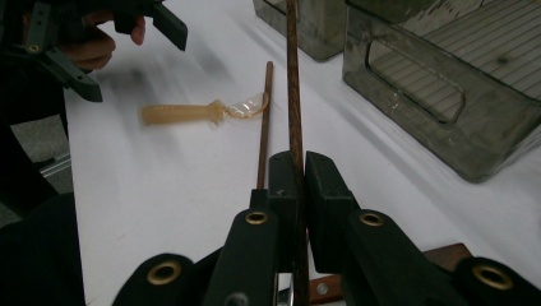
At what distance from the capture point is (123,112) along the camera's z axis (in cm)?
29.3

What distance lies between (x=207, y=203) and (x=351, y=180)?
11.0 centimetres

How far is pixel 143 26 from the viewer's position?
0.264 meters

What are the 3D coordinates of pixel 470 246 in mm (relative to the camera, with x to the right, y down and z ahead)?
(121, 57, 166)

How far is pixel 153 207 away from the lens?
0.217 metres

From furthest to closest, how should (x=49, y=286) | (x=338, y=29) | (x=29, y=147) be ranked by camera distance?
(x=29, y=147) → (x=338, y=29) → (x=49, y=286)

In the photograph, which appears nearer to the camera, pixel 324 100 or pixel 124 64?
pixel 324 100

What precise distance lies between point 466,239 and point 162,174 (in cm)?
22.6

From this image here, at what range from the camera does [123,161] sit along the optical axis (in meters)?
0.252

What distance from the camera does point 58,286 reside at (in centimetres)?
21.4

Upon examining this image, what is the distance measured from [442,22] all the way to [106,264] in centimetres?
38.7

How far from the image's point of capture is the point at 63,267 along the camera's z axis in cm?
22.9

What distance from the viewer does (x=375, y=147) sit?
8.62 inches

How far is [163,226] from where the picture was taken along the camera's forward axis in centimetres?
20.6

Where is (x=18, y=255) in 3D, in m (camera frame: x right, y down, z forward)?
(-0.217, 0.088, 0.237)
